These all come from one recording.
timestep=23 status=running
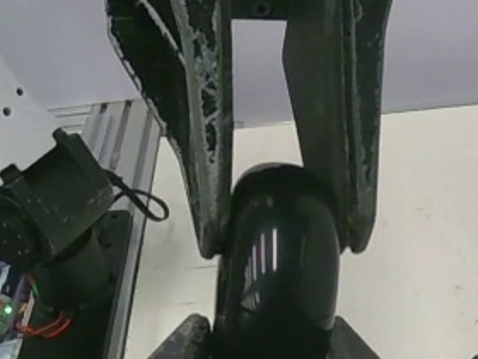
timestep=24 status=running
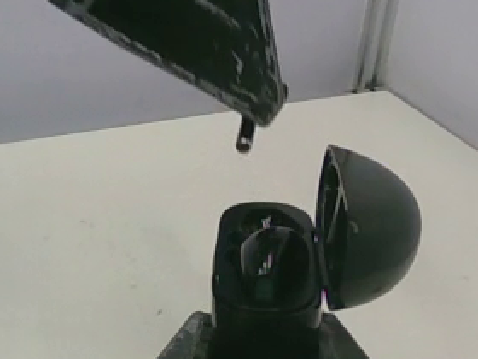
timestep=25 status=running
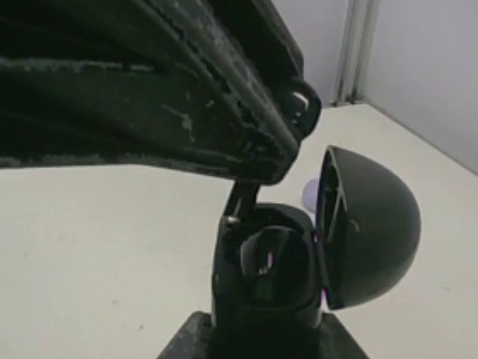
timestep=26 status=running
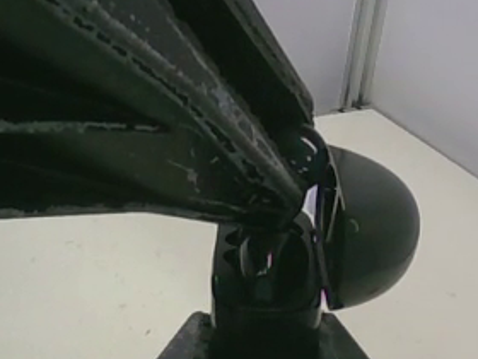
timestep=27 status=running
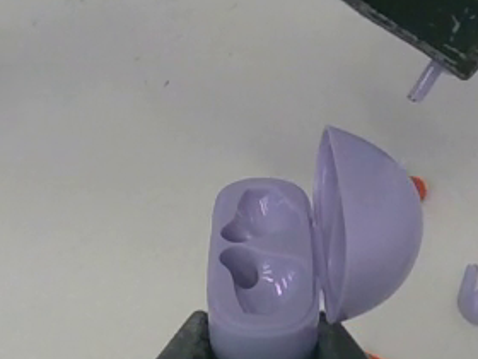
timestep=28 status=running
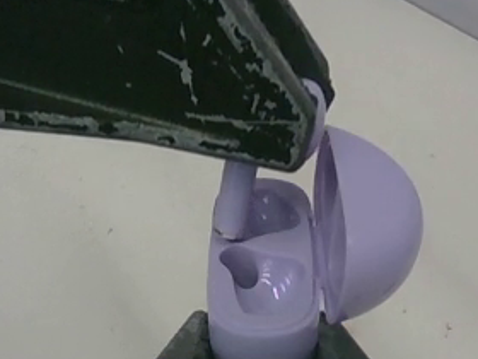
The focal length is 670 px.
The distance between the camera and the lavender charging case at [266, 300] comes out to 11.6 cm.
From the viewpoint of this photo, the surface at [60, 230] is 47.1 cm away.
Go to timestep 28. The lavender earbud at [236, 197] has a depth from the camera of 13.0 cm.
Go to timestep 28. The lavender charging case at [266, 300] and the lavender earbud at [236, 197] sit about 2.3 cm from each other.
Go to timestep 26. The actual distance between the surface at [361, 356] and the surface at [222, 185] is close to 3.9 cm.
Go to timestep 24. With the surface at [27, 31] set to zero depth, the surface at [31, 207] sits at -14.0 cm.
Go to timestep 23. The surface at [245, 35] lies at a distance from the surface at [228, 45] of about 64.9 cm.
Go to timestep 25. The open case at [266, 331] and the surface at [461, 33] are 71.3 cm apart.
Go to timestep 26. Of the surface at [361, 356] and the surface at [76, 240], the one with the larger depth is the surface at [76, 240].
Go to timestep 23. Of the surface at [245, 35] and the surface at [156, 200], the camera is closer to the surface at [156, 200].
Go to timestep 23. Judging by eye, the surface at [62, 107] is 81.9 cm from the camera.
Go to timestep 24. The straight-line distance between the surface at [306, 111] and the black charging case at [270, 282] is 69.8 cm.
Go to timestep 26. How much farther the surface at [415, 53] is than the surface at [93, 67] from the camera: 74.0 cm.
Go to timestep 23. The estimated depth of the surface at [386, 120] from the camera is 70.2 cm.
